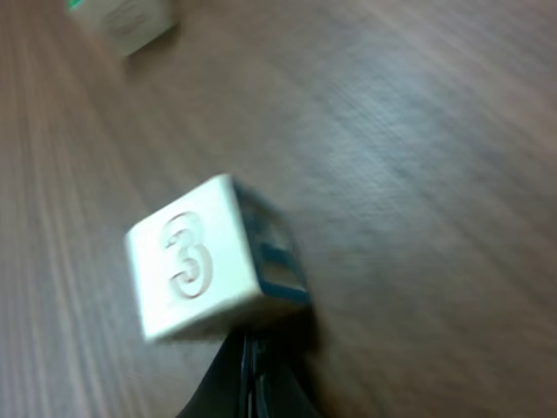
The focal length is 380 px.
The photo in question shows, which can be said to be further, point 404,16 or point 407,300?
point 404,16

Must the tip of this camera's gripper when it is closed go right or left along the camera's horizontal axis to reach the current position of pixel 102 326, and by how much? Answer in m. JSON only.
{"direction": "left", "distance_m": 0.055}

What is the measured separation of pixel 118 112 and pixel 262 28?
7.2 centimetres

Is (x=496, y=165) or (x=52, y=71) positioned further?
(x=52, y=71)

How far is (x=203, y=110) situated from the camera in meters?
0.136

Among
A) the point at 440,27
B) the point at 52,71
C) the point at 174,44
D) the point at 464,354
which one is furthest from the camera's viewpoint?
the point at 52,71

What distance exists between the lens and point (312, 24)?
126 millimetres

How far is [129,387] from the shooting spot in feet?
0.383

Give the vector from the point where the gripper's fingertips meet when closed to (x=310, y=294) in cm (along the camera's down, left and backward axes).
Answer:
(-1.2, -1.5, -0.5)

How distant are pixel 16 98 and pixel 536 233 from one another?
25.1 cm

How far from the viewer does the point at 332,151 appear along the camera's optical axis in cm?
10.9

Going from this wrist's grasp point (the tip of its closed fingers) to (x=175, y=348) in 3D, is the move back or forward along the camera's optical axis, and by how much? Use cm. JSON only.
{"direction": "forward", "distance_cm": 1.9}

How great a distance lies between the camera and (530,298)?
0.080 metres

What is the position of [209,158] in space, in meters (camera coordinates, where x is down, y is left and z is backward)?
(-0.017, 0.024, -0.129)

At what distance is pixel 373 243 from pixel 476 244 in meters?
0.023

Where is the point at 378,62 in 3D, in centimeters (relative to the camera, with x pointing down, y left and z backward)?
(-4.3, -2.9, -11.1)

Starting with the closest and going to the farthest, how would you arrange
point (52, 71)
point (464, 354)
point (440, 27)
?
point (464, 354), point (440, 27), point (52, 71)

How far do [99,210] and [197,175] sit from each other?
49mm

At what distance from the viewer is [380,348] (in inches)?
3.52

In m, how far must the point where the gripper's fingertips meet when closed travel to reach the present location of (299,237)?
0.032

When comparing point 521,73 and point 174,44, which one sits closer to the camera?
point 521,73

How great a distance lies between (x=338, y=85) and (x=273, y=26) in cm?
3.9

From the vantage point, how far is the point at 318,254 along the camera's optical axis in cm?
10.2

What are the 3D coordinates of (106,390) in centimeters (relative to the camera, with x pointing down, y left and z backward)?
(6.0, 5.7, -12.0)

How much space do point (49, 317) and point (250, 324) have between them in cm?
9.9

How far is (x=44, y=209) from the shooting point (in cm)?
16.4

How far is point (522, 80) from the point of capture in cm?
9.3
